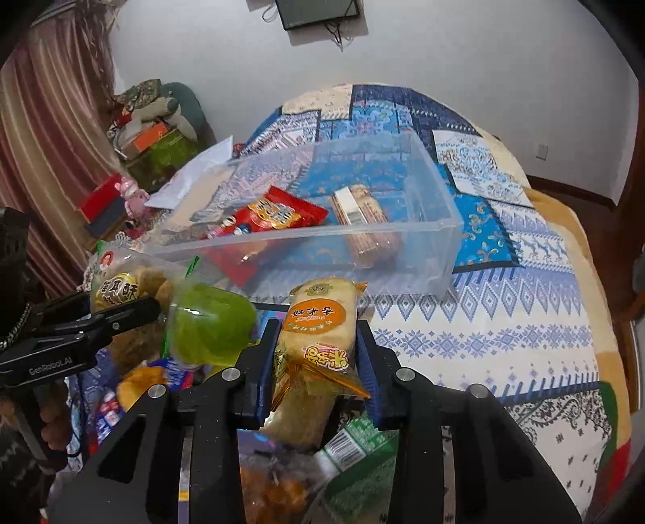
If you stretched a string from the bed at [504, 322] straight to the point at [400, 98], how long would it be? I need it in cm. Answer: I get 53.3 centimeters.
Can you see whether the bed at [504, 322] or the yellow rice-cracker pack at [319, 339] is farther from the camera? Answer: The bed lies farther out.
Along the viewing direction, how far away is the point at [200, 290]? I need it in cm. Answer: The depth is 12.6 centimeters.
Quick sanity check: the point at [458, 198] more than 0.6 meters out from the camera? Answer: nope
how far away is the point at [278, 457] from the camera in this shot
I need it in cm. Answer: Around 9.9 centimeters.
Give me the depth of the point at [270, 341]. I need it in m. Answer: The camera is 0.100 meters from the point at [270, 341].
